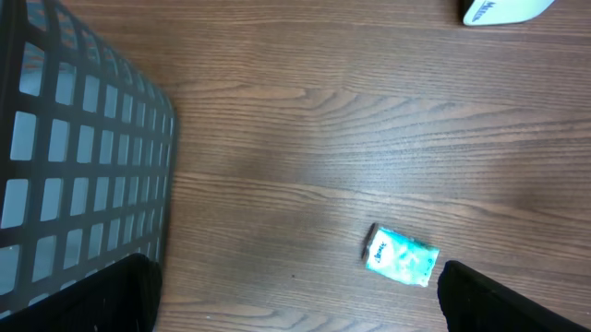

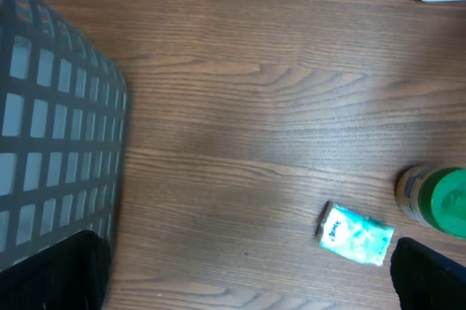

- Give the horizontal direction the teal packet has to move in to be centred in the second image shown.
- Left.
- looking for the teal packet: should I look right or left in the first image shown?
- Right.
